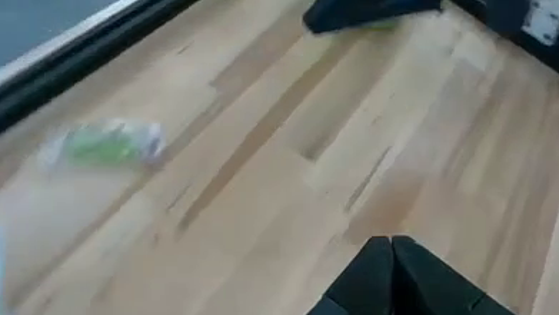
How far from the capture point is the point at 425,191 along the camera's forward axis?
40.2cm

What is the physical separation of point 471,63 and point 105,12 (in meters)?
0.378

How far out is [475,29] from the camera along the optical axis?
0.552 meters

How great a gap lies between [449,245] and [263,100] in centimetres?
20.5

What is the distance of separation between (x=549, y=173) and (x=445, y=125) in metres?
0.125

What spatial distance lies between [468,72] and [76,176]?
0.403m

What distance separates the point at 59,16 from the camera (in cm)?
155.4

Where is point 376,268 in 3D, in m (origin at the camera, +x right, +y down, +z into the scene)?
(0.018, 0.020, 0.083)

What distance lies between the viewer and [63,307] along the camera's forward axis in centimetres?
29.9

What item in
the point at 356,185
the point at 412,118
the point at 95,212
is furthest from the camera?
the point at 412,118

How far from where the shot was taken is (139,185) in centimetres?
35.1

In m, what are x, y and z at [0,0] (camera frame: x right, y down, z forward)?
(-0.819, -0.465, 1.541)

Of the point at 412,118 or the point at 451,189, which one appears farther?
the point at 412,118

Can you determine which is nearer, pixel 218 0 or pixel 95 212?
pixel 95 212

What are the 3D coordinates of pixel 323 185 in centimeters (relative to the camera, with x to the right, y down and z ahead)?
(3.8, 2.3, 38.4)

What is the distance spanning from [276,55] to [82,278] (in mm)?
255

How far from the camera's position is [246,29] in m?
0.461

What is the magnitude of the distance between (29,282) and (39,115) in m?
0.126

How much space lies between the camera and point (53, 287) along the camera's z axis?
0.996 feet

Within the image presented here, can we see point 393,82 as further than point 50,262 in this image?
Yes

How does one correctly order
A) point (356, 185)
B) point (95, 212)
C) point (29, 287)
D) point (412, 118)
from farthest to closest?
point (412, 118)
point (356, 185)
point (95, 212)
point (29, 287)

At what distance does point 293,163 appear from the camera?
389mm

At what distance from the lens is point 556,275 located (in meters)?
0.381
